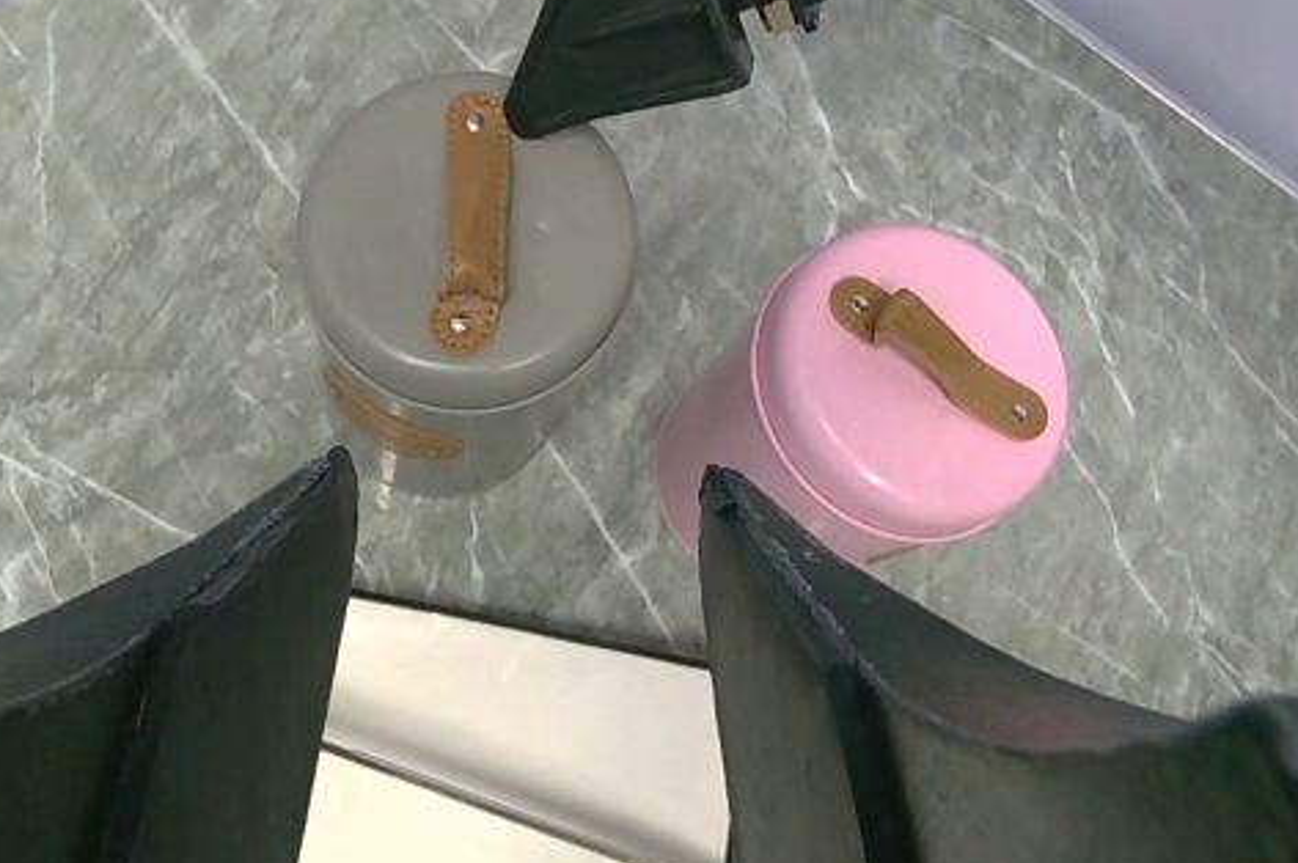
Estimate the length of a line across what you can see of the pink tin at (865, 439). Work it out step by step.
Actual size ≈ 10.2 cm
Edges: (819, 251), (892, 550)
Apparent size = √((892 − 819)² + (550 − 251)²) = 308 px
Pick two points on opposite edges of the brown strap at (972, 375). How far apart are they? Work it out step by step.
Actual size ≈ 8.3 cm
Edges: (840, 282), (1047, 428)
Apparent size = √((1047 − 840)² + (428 − 282)²) = 253 px
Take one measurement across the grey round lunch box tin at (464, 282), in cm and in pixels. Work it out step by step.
Actual size ≈ 10.2 cm
Edges: (310, 313), (634, 248)
Apparent size = √((634 − 310)² + (313 − 248)²) = 330 px
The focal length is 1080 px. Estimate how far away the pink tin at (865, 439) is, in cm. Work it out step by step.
Distance = focal length × actual size / apparent size = 1080 × 10.2 / 308 = 35.8 cm
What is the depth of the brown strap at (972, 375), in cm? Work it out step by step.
Distance = focal length × actual size / apparent size = 1080 × 8.3 / 253 = 35.4 cm
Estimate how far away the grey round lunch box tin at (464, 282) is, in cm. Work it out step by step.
Distance = focal length × actual size / apparent size = 1080 × 10.2 / 330 = 33.4 cm
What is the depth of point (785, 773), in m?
0.091
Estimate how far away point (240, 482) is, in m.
0.460
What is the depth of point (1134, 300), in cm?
57.4
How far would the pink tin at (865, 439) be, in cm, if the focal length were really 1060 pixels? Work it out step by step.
Distance = focal length × actual size / apparent size = 1060 × 10.2 / 308 = 35.1 cm
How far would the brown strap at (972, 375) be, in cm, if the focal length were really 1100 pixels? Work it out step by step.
Distance = focal length × actual size / apparent size = 1100 × 8.3 / 253 = 36.1 cm
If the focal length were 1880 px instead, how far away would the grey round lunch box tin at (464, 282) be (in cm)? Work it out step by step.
Distance = focal length × actual size / apparent size = 1880 × 10.2 / 330 = 58.1 cm
